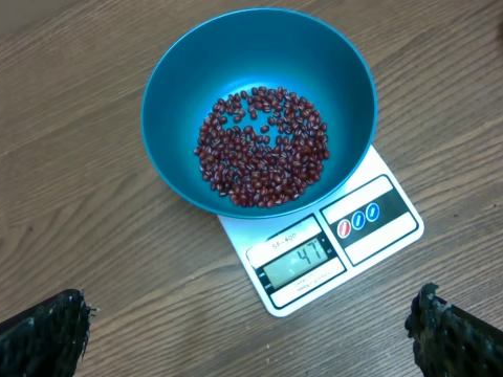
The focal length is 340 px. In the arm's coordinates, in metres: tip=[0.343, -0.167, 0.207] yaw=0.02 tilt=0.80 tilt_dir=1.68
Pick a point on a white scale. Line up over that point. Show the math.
White scale: at (305, 250)
Where the gripper would land: (272, 308)
Gap right in the image ≈ 0.028 m
Gap up in the image ≈ 0.046 m
Image right, in the arm's axes = (cos(yaw), sin(yaw)) = (cos(0.02), sin(0.02)) = (1.000, 0.020)
Image up, in the arm's axes = (-sin(yaw), cos(yaw)) = (-0.020, 1.000)
Move = gap right · image right + gap up · image up = 0.028 · (1.000, 0.020) + 0.046 · (-0.020, 1.000) = (0.027, 0.047) m
New position = tip + move = (0.343, -0.167) + (0.027, 0.047) = (0.370, -0.120) m
Length of the move = √(0.027² + 0.047²) = 0.054 m
Lined up already (within 0.02 m)? 0.054 ≥ 0.02, so no
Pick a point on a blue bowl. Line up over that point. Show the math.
Blue bowl: at (269, 47)
Where the gripper would land: (272, 308)
Gap right in the image ≈ 0.001 m
Gap up in the image ≈ 0.211 m
Image right, in the arm's axes = (cos(yaw), sin(yaw)) = (cos(0.02), sin(0.02)) = (1.000, 0.020)
Image up, in the arm's axes = (-sin(yaw), cos(yaw)) = (-0.020, 1.000)
Move = gap right · image right + gap up · image up = 0.001 · (1.000, 0.020) + 0.211 · (-0.020, 1.000) = (-0.003, 0.211) m
New position = tip + move = (0.343, -0.167) + (-0.003, 0.211) = (0.340, 0.044) m
Length of the move = √((-0.003)² + 0.211²) = 0.211 m
Lined up already (within 0.02 m)? 0.211 ≥ 0.02, so no
